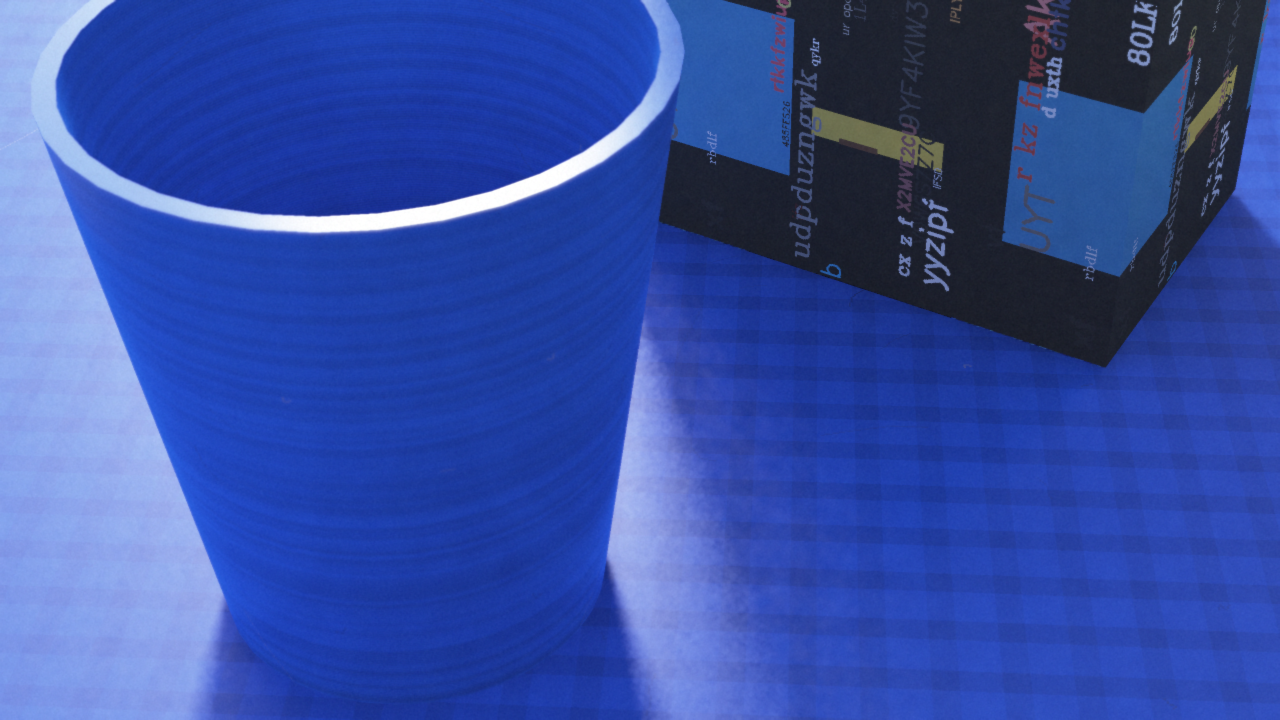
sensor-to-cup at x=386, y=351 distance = 243mm
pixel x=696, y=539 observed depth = 320mm
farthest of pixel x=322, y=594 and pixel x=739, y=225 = Pixel x=739, y=225
